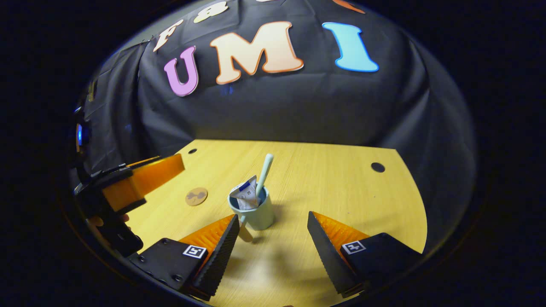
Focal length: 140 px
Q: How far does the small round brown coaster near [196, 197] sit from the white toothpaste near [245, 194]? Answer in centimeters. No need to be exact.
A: The direct distance between the white toothpaste near [245, 194] and the small round brown coaster near [196, 197] works out to 27 centimeters.
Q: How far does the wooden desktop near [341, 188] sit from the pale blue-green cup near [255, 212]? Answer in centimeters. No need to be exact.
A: The direct distance between the pale blue-green cup near [255, 212] and the wooden desktop near [341, 188] works out to 25 centimeters.
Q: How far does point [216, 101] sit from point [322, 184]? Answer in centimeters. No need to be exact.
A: The direct distance between point [322, 184] and point [216, 101] works out to 58 centimeters.
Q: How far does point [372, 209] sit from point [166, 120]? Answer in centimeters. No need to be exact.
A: The direct distance between point [166, 120] and point [372, 209] works out to 102 centimeters.
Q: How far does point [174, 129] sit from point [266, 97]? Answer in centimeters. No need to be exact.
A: The direct distance between point [266, 97] and point [174, 129] works out to 61 centimeters.
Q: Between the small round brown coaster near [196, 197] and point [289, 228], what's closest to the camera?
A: Between the small round brown coaster near [196, 197] and point [289, 228], the one that comes first in depth is point [289, 228].
